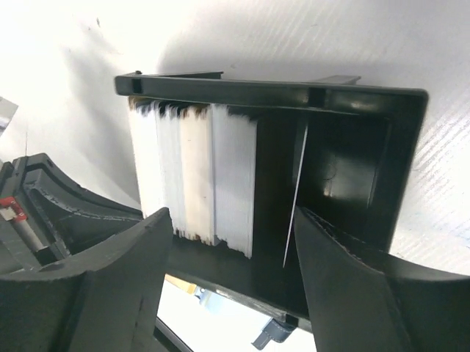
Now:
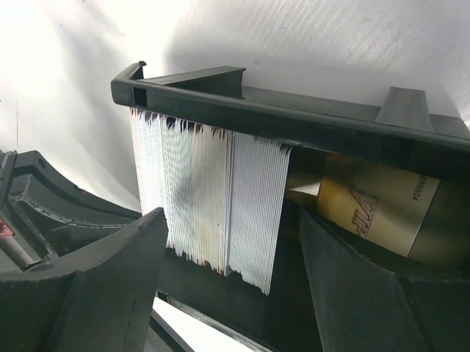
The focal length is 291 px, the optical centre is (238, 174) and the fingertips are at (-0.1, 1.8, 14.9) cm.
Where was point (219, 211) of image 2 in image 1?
[205, 185]
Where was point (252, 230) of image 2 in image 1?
[233, 199]
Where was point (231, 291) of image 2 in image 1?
[220, 259]
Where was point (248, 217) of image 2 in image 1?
[229, 187]
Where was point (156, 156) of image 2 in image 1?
[152, 143]
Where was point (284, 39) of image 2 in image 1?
[253, 45]
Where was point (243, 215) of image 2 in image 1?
[225, 186]
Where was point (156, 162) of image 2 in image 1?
[152, 147]
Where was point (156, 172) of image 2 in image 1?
[151, 158]
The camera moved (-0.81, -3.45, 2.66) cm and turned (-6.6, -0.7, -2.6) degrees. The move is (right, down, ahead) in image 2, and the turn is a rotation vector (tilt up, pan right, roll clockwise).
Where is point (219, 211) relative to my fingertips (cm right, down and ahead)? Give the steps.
Same point in image 1: (205, 185)
Lens distortion: small
With the camera's turn undone = (205, 185) rotated by (6.6, 0.7, 2.6) degrees = (209, 150)
Shift in y = 150 − 211 = -61 px
Pixels from centre = 150 − 174 = -24 px
Depth = (focal length × move down − pixels from centre × move ahead) / shift = (291 × (-3.45) − (-24) × 2.66) / (-61) = (-1003.95 − (-63.84)) / (-61) = -940.11 / (-61) = 15.4 cm
Right of the camera = (x − centre x) × depth / focal length = (219 − 238) × 15.4 / 291 = -1.0 cm
Down from the camera = (y − centre y) × depth / focal length = (211 − 174) × 15.4 / 291 = 2.0 cm
From the fingertips = (right, down, depth) − fingertips = (-1.0, 2.0, 15.4) − (-0.1, 1.8, 14.9) = (-0.9, 0.2, 0.5) cm
Between the fingers? yes
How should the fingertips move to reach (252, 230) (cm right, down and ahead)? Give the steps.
Same point in image 1: (233, 199)
Lens distortion: small
With the camera's turn undone = (233, 199) rotated by (6.6, 0.7, 2.6) degrees = (236, 165)
Shift in y = 165 − 230 = -65 px
Pixels from centre = 165 − 174 = -9 px
Depth = (focal length × move down − pixels from centre × move ahead) / shift = (291 × (-3.45) − (-9) × 2.66) / (-65) = (-1003.95 − (-23.94)) / (-65) = -980.01 / (-65) = 15.1 cm
Right of the camera = (x − centre x) × depth / focal length = (252 − 238) × 15.1 / 291 = 0.7 cm
Down from the camera = (y − centre y) × depth / focal length = (230 − 174) × 15.1 / 291 = 2.9 cm
From the fingertips = (right, down, depth) − fingertips = (0.7, 2.9, 15.1) − (-0.1, 1.8, 14.9) = (0.8, 1.1, 0.2) cm
Between the fingers? yes
